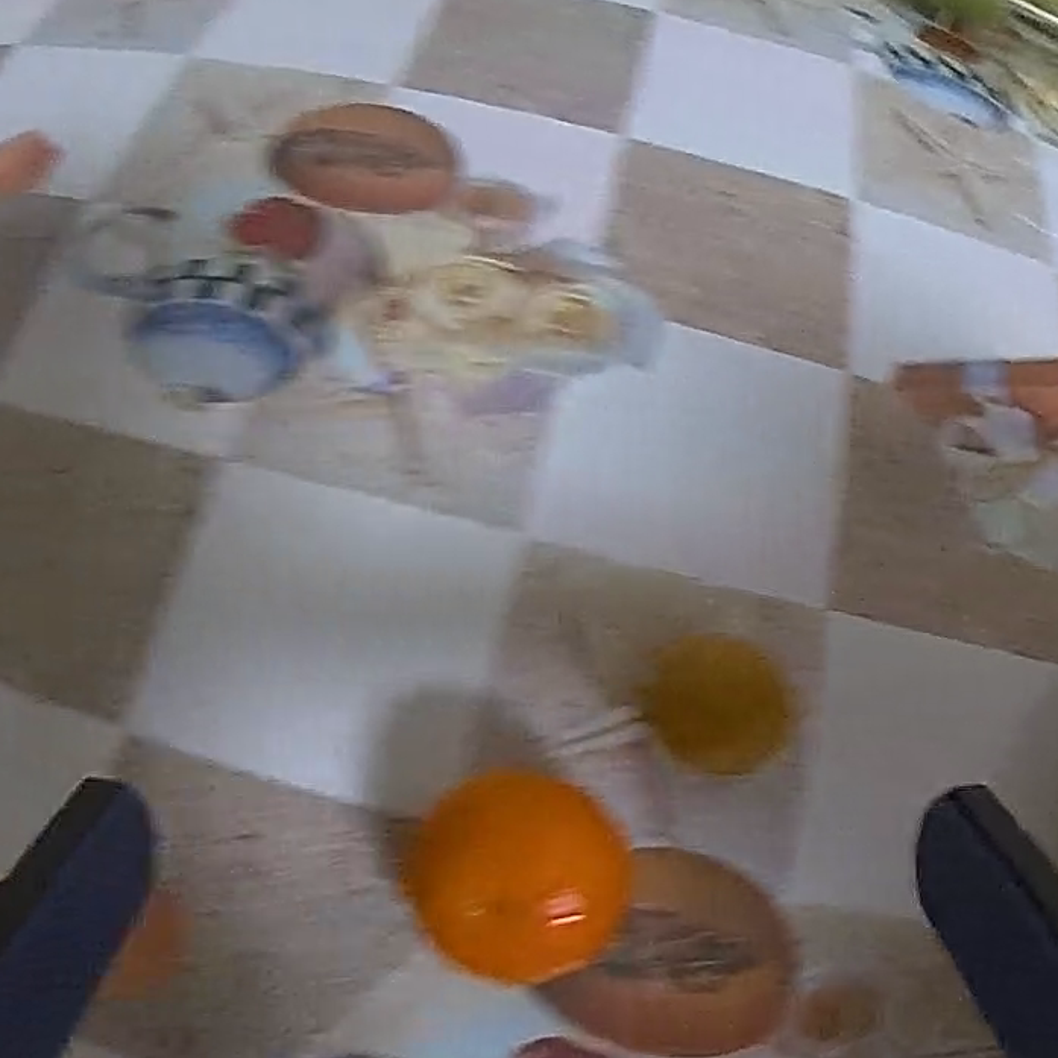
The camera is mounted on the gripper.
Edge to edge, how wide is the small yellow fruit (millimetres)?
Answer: 31 millimetres
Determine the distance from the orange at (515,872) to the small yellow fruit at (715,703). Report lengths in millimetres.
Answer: 48 millimetres
